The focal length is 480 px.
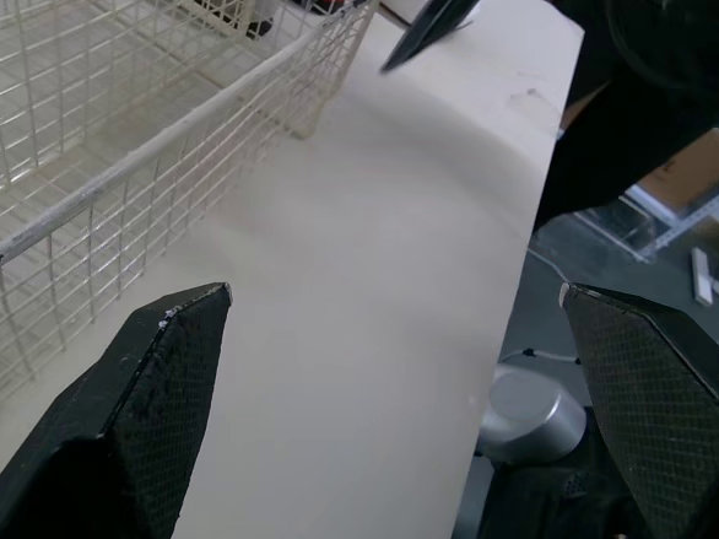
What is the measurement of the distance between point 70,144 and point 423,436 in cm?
22.9

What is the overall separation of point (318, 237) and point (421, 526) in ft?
0.499

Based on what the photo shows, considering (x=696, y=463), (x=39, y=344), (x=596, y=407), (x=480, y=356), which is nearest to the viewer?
(x=696, y=463)

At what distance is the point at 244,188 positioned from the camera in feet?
0.892

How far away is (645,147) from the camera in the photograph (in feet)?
2.665

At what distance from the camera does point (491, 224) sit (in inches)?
13.41

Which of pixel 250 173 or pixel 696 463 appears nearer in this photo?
pixel 696 463

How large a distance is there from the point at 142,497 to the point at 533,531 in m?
0.330

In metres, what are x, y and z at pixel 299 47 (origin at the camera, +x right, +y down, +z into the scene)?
(-0.026, -0.098, 0.212)

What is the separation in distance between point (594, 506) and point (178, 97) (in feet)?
1.184

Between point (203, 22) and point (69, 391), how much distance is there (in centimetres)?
32.7

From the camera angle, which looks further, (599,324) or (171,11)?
(171,11)

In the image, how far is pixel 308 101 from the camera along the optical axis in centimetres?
30.3

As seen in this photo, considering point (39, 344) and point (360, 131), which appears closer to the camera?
point (39, 344)

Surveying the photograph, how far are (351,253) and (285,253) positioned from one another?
0.129 ft

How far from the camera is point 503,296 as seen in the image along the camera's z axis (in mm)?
305

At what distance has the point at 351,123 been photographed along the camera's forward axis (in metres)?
0.339

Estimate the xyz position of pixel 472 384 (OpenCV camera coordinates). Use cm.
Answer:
(6.1, 6.1, 25.9)

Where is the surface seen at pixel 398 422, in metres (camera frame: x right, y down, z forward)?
(0.018, 0.072, 0.229)

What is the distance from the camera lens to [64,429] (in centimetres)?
5.6

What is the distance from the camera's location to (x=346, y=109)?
34.5cm

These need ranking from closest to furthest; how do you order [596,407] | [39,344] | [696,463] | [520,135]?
[696,463], [596,407], [39,344], [520,135]

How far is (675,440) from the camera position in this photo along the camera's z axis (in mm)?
67
